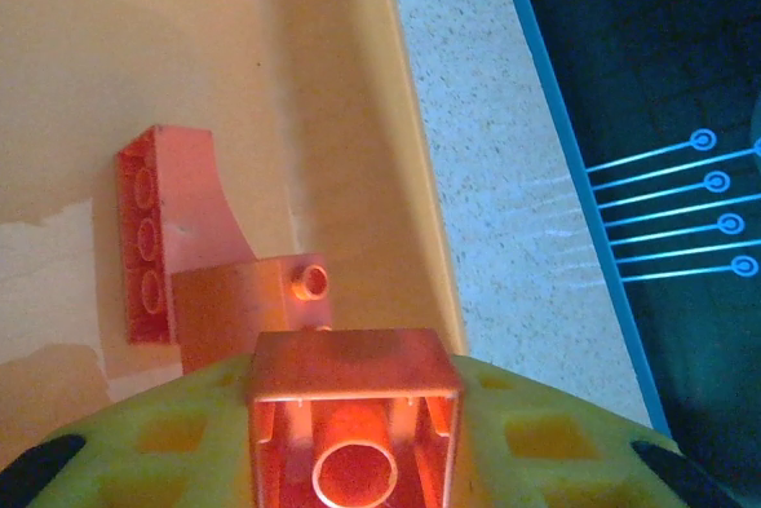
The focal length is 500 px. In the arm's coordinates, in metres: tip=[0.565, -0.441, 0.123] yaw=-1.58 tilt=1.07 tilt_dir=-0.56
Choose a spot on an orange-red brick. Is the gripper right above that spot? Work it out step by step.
Orange-red brick: pixel (354, 371)
Spot straight below the gripper: (354, 384)
Offset right in the image ≈ -0.011 m
Offset up in the image ≈ 0.002 m
Image right, in the arm's axes = (cos(yaw), sin(yaw)) = (cos(-1.58), sin(-1.58)) = (-0.009, -1.000)
Image up, in the arm's axes = (-sin(yaw), cos(yaw)) = (1.000, -0.009)
Move = offset right · image right + offset up · image up = -0.011 · (-0.009, -1.000) + 0.002 · (1.000, -0.009) = (0.002, 0.011) m
Goal = tip + move = (0.565, -0.441) + (0.002, 0.011) = (0.567, -0.430) m
Distance to move = √(0.002² + 0.011²) = 0.011 m
Lined up (within 0.02 m)? 0.011 < 0.02, so yes
